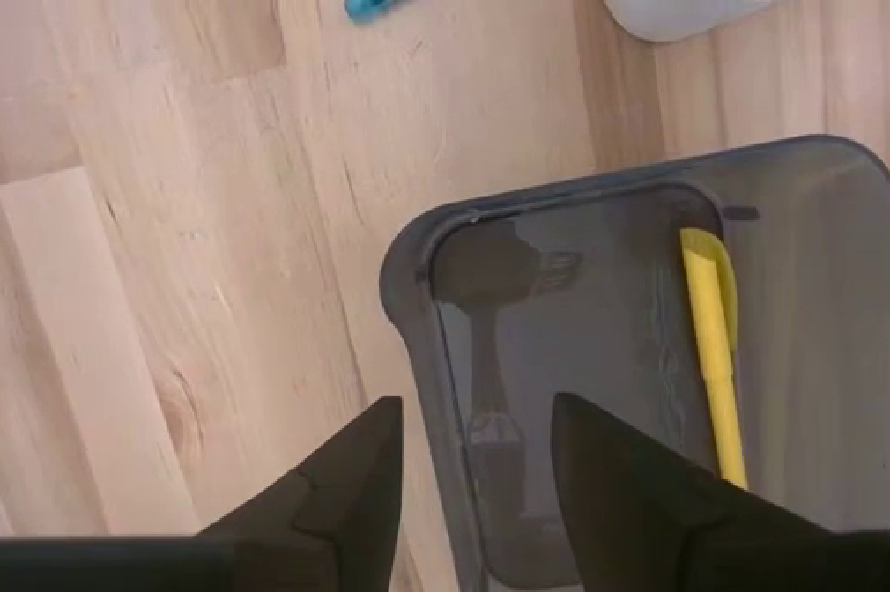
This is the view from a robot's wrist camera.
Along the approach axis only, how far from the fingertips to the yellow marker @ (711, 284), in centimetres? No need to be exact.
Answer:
In the gripper's forward direction, the gap from the tips to the yellow marker @ (711, 284) measures 12 cm.
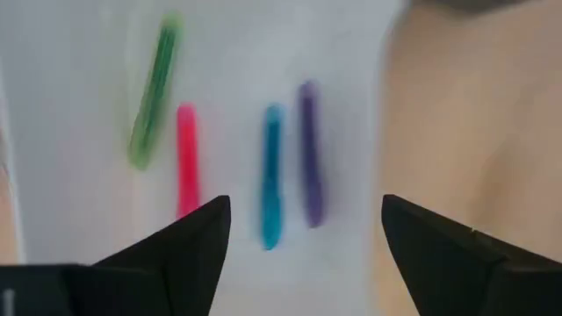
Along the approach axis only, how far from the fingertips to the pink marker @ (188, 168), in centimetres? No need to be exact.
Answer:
In the gripper's forward direction, the gap from the tips to the pink marker @ (188, 168) measures 6 cm.
